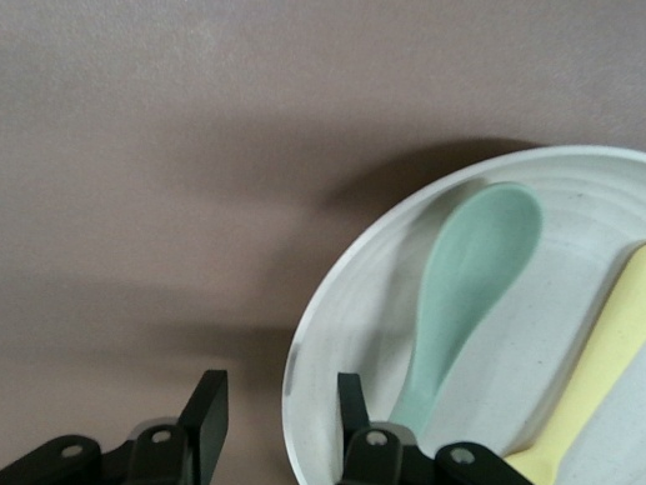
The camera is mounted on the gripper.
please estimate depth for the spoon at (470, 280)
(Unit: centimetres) About 18.2 cm.
